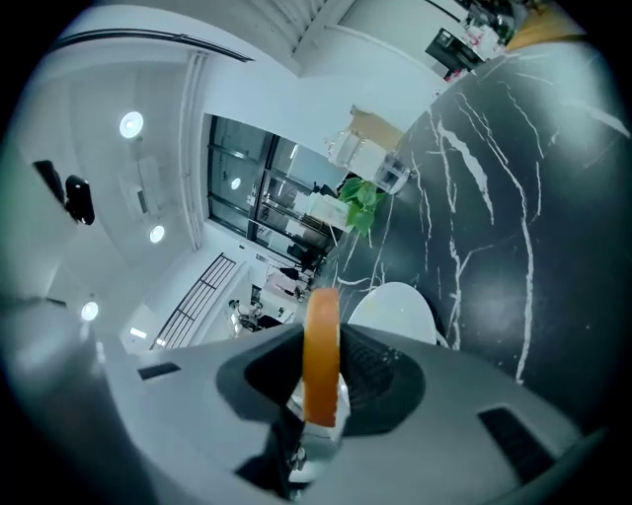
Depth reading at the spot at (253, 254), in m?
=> Around 4.98 metres
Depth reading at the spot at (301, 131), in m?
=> Around 2.41 metres
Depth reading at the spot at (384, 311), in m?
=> Around 0.17 metres
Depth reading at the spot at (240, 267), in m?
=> Around 5.26 metres
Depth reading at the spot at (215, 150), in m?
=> Around 3.26 metres
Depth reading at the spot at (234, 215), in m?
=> Around 4.65 metres
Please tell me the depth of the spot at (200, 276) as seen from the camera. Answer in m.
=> Around 4.54 metres
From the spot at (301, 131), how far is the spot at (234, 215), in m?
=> Around 3.57 metres
